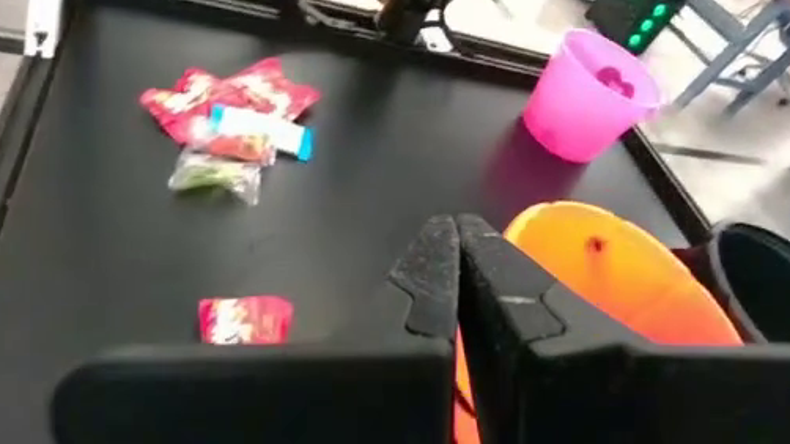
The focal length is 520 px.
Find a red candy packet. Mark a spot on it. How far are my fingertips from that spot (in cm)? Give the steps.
Where the fingertips would meet: at (455, 247), depth ≈ 10.9 cm
Red candy packet: at (252, 318), depth ≈ 32.5 cm
Forward = object depth - fingertip depth = 32.5 - 10.9 = 21.6 cm
Right of the fingertips ≈ -10.8 cm
Down from the fingertips ≈ 8.3 cm
Straight-line distance = √(forward² + right² + down²) = √(21.6² + (-10.8)² + 8.3²) = 25.5 cm
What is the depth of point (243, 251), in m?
0.384
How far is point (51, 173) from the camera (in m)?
0.367
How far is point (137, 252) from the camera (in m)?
0.352
